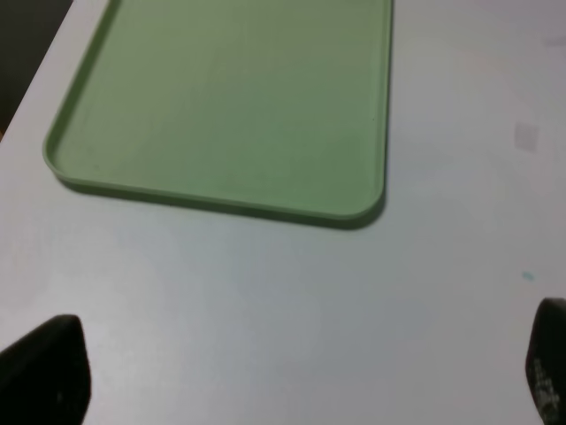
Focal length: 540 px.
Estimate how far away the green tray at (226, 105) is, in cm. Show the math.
Physical span ≈ 26.8 cm
Opposite edges: (66, 99), (386, 113)
Span in the image = √((386 - 66)² + (113 - 99)²) = 320 px
Depth = focal length × physical span / span in the image = 540 × 26.8 / 320 = 45.2 cm
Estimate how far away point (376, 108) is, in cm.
46.8
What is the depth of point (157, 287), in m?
0.370
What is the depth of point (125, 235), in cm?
39.0
